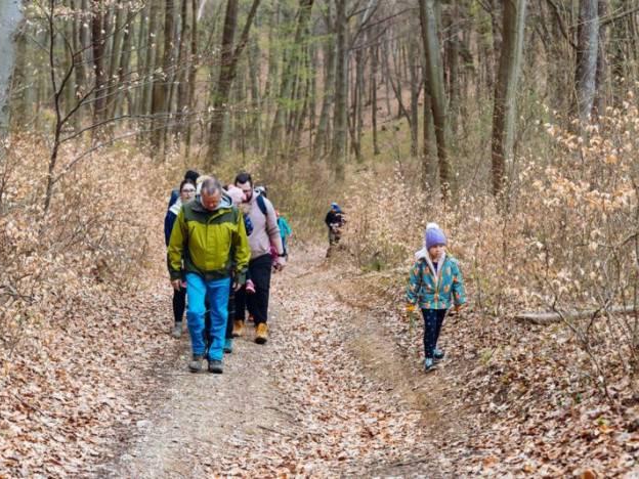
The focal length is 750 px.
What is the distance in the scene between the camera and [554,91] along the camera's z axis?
522 inches

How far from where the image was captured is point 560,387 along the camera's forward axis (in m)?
6.92

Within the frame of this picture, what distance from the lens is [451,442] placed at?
697 cm

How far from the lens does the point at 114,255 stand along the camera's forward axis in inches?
470

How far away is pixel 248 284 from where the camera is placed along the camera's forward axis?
34.6 ft

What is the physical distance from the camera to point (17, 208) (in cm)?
863

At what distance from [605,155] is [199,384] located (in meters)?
4.94

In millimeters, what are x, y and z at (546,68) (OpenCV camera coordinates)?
(4754, -3595, 15752)

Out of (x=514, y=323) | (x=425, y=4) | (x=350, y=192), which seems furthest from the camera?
(x=350, y=192)

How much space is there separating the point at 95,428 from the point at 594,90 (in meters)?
10.8

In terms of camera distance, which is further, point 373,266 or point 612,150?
point 373,266

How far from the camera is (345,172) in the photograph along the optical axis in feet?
106

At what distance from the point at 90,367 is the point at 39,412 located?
1732 millimetres

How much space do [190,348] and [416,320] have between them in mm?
3490

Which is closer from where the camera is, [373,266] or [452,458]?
[452,458]

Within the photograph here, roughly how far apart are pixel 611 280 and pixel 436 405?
2332 millimetres

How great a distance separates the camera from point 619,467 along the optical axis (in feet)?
16.9

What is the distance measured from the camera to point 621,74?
14.5 metres

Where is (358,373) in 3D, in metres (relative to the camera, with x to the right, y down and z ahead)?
(0.53, 1.79, 10.08)

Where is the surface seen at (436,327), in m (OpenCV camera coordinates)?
(1.40, 1.04, 8.97)

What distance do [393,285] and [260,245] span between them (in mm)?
4299

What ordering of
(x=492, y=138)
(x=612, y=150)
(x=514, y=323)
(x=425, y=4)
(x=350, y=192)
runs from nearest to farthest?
(x=612, y=150)
(x=514, y=323)
(x=492, y=138)
(x=425, y=4)
(x=350, y=192)

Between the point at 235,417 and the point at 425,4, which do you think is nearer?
the point at 235,417
